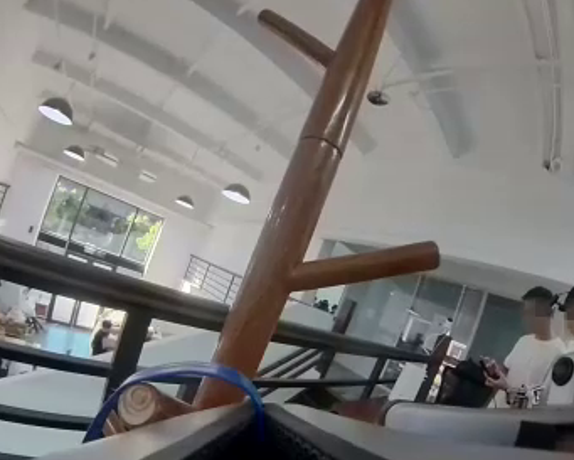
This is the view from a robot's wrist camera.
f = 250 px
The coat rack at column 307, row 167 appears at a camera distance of 0.5 ft.
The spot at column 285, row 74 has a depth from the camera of 10.9 ft.
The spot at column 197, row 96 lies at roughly 13.3 ft from the camera.
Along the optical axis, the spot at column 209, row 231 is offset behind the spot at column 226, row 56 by 10.2 ft.
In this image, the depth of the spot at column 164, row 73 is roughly 11.5 ft.
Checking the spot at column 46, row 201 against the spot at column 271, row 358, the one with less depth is the spot at column 271, row 358.
